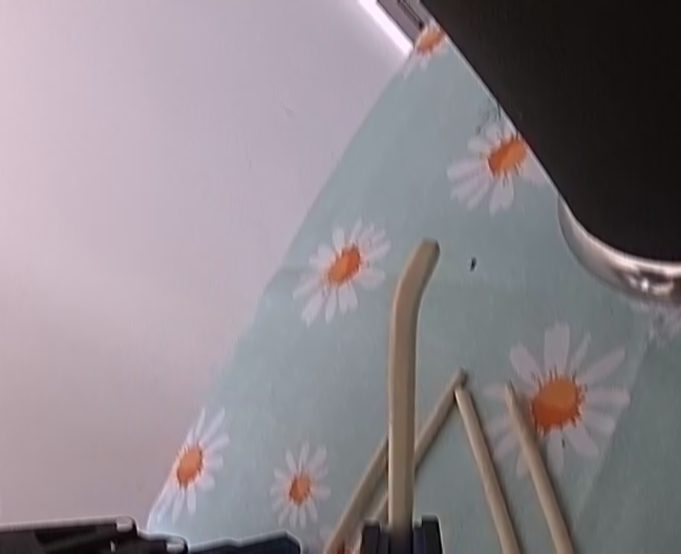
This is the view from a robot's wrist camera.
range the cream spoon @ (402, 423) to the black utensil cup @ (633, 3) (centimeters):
10.7
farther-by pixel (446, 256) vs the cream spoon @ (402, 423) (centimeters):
14.5
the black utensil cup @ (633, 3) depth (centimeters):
12.3
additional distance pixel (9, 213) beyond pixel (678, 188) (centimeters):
105.8
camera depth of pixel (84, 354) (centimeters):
134.4
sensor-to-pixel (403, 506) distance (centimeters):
12.5
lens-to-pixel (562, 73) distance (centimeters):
14.9
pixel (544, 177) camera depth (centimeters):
26.9
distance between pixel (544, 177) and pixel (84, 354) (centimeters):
127.4
